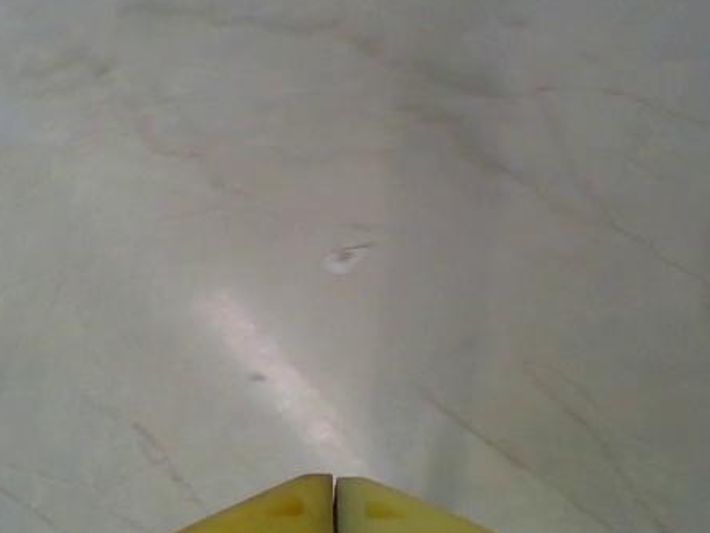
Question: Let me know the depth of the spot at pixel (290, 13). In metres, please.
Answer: 0.148 m

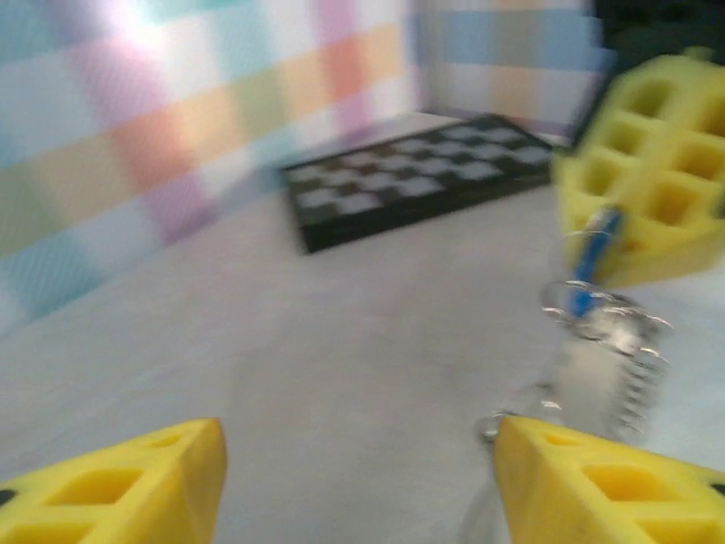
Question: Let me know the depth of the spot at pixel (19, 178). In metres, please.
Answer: 0.478 m

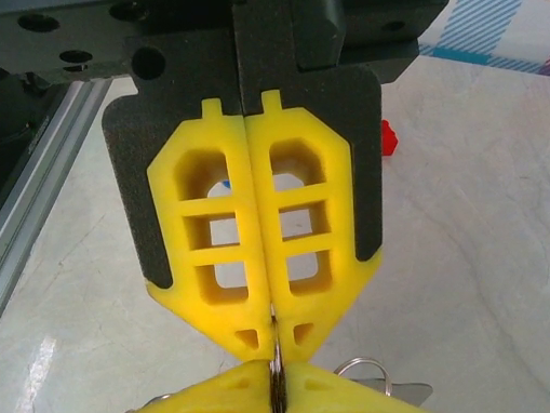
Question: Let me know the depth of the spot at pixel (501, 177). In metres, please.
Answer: 0.443 m

